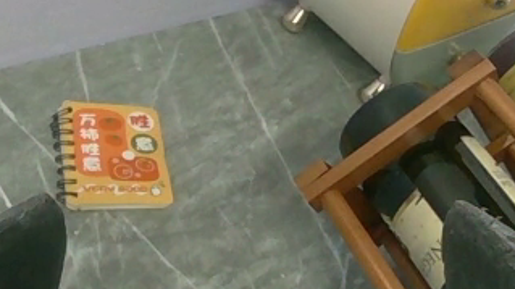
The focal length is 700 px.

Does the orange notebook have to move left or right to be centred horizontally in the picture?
right

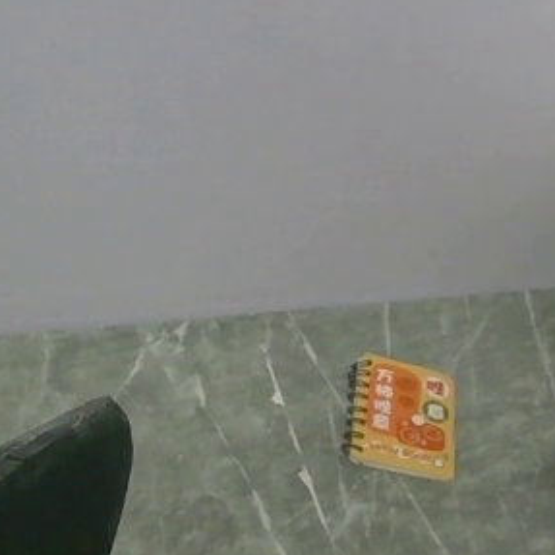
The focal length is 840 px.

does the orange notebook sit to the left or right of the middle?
right

